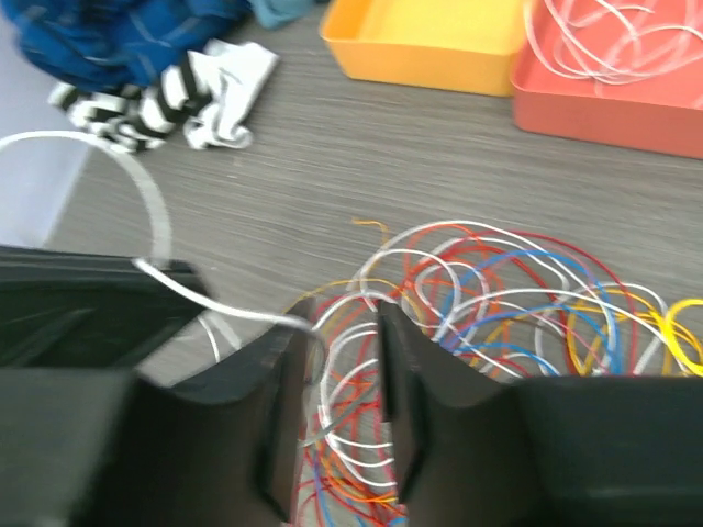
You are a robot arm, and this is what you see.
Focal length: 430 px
In this image, the depth of the spot at pixel (x=212, y=171) is roughly 47.5cm.
The spot at pixel (x=394, y=365) lies at a distance from the spot at pixel (x=121, y=278) of about 8.8cm.
From the viewpoint of this photo, the spot at pixel (x=319, y=471) is 34.6cm away.
